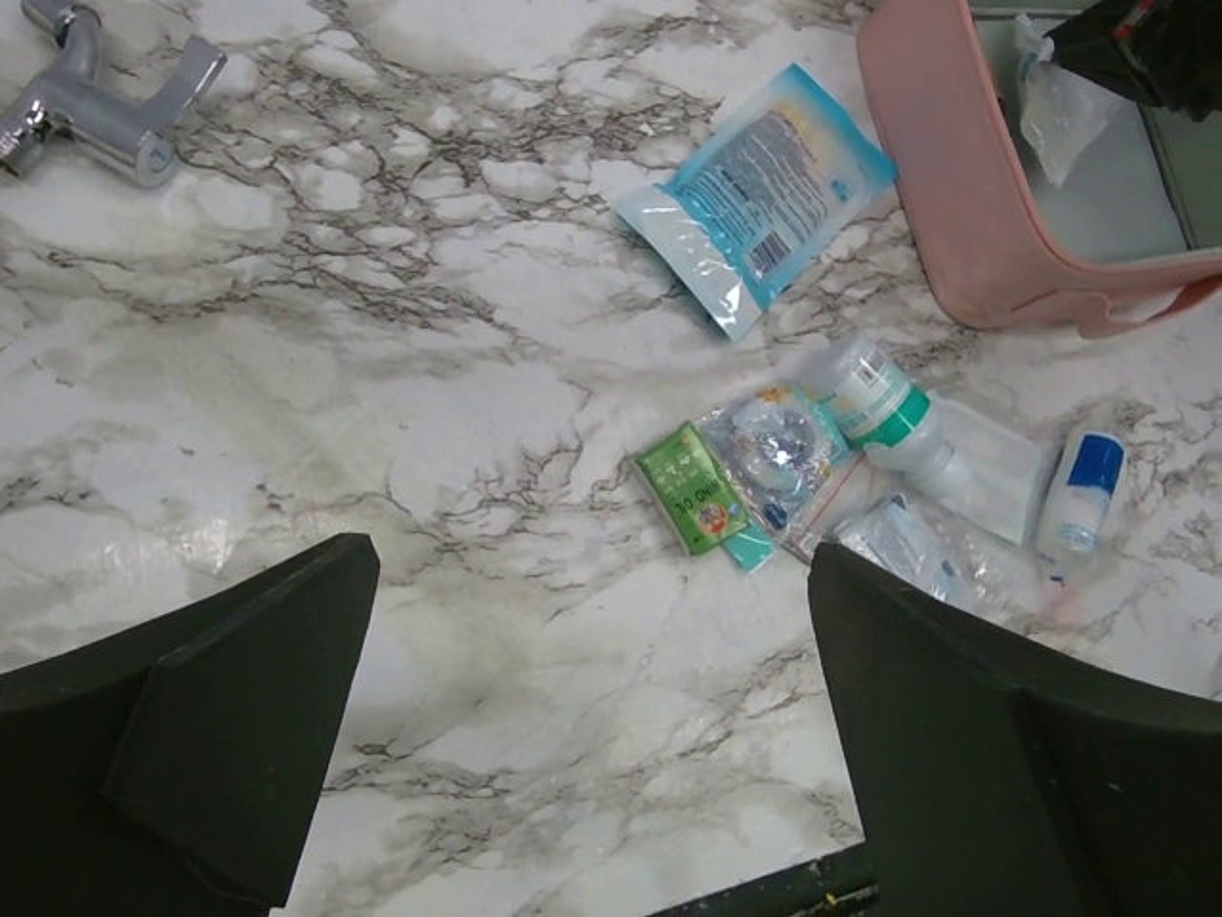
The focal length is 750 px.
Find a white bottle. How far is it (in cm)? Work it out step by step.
Location: (1093, 459)
Edges: (1053, 580), (1101, 432)
Span in the image = √((1101 - 1053)² + (580 - 432)²) = 156 px
Physical span ≈ 9.4 cm
Depth = focal length × physical span / span in the image = 750 × 9.4 / 156 = 45.2 cm
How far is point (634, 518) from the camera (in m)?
0.377
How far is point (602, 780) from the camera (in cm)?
34.9
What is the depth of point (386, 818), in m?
0.318
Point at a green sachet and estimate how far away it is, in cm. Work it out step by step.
Location: (694, 491)
Edges: (662, 442), (722, 539)
Span in the image = √((722 - 662)² + (539 - 442)²) = 114 px
Physical span ≈ 5.6 cm
Depth = focal length × physical span / span in the image = 750 × 5.6 / 114 = 36.8 cm
